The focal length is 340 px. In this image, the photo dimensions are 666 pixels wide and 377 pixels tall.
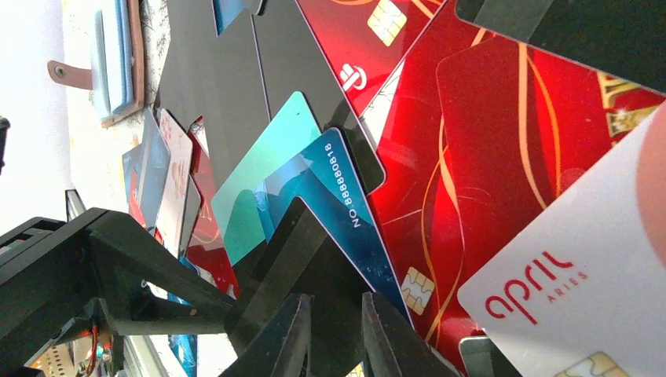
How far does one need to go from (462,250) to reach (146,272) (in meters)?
0.140

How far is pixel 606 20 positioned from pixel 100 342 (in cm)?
51.1

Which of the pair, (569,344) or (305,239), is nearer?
(569,344)

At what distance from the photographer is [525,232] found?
0.218ft

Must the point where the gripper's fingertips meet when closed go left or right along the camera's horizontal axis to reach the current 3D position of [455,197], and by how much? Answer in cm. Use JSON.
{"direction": "right", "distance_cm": 2.6}

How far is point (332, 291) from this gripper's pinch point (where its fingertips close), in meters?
0.013

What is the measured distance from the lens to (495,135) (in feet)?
0.230

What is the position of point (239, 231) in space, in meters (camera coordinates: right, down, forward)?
(-0.043, 0.018, 0.152)

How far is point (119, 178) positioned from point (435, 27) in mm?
338

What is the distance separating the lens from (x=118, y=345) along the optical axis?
1.164 ft

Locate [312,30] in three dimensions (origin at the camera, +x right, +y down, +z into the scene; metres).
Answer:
(-0.007, -0.052, 0.108)

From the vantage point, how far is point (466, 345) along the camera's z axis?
0.255 ft

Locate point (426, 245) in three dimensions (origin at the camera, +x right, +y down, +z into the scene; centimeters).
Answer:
(2.3, 1.3, 8.4)

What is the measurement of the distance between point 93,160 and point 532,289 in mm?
487

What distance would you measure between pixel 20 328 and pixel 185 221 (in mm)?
85

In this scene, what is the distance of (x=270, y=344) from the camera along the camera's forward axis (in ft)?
0.210

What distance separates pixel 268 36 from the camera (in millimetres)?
126

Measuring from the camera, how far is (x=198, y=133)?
0.587 feet

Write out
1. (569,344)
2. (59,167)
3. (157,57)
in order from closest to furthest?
1. (569,344)
2. (157,57)
3. (59,167)

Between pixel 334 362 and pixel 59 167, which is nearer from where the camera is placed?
pixel 334 362

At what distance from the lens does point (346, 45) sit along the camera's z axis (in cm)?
9.8

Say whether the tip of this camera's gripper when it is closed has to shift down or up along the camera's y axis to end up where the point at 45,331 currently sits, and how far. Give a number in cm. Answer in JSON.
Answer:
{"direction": "down", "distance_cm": 3.0}

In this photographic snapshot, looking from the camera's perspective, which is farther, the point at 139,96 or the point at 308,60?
the point at 139,96

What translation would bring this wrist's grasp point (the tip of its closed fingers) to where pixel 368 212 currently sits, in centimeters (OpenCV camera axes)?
(0.8, -2.8, 0.1)

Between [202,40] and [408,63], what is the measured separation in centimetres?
12.4

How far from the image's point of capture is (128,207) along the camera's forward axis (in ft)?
0.998

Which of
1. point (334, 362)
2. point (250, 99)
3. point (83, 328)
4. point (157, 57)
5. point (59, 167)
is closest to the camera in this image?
point (334, 362)
